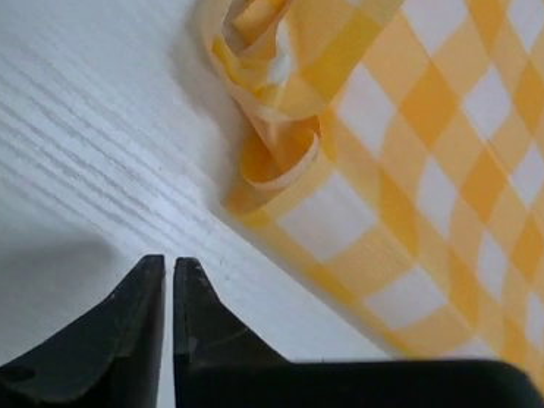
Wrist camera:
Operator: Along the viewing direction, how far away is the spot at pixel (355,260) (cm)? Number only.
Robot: 19.6
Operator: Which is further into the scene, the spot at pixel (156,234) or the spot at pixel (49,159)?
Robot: spot at pixel (156,234)
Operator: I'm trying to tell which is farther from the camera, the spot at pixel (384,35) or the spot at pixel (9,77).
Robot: spot at pixel (384,35)
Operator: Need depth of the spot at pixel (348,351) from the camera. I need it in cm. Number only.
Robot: 23.0
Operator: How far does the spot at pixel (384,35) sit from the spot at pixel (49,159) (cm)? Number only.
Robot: 12.4
